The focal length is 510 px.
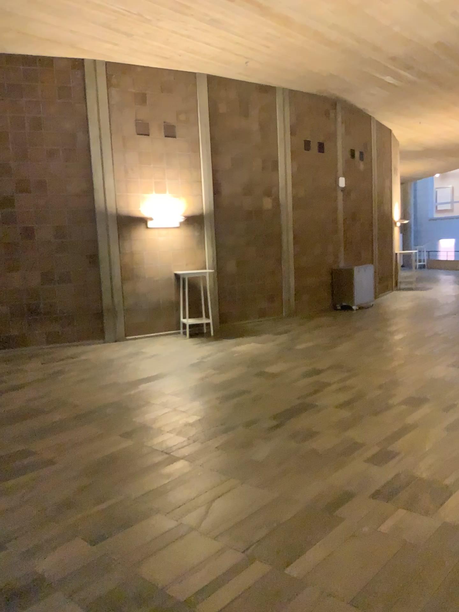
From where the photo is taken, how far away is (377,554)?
8.34ft

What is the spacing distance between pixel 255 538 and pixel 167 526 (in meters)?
0.52

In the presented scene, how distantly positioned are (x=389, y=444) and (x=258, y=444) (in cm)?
100

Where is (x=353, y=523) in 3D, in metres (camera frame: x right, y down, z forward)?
(0.69, 1.24, 2.83)

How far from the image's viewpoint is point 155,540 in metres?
2.75

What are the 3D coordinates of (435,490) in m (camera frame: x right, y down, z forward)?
(1.27, 1.18, 3.15)

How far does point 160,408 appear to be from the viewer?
4.97 m

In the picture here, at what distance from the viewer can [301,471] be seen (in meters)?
3.50

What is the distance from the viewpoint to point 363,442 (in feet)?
12.9

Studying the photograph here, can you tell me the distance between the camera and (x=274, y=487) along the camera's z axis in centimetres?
328

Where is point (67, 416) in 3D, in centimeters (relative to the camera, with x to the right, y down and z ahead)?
(-155, 112, 490)

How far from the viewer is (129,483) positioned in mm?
3449

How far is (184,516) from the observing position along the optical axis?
9.77 ft

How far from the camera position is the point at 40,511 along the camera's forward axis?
3107mm
